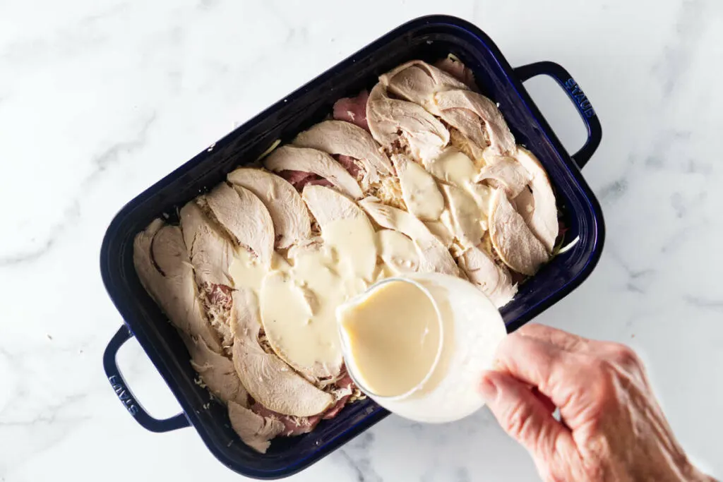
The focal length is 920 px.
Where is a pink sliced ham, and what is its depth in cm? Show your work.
Location: (289, 420)
Endpoints: (251, 410), (313, 428)
Apparent span = sqrt((313 - 251)^2 + (428 - 410)^2) = 65 px
Physical span: about 4.7 cm
Depth = focal length * physical span / apparent span = 920 * 4.7 / 65 = 66.5 cm
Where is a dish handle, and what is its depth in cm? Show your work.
Location: (128, 394)
Endpoints: (106, 347), (162, 431)
Apparent span = sqrt((162 - 106)^2 + (431 - 347)^2) = 101 px
Physical span: about 7.1 cm
Depth = focal length * physical span / apparent span = 920 * 7.1 / 101 = 64.7 cm
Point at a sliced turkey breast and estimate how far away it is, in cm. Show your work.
Location: (172, 279)
Endpoints: (146, 228), (214, 351)
Apparent span = sqrt((214 - 146)^2 + (351 - 228)^2) = 141 px
Physical span: about 10.2 cm
Depth = focal length * physical span / apparent span = 920 * 10.2 / 141 = 66.6 cm
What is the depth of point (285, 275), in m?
0.677
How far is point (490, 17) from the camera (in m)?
0.718
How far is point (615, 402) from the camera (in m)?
0.567
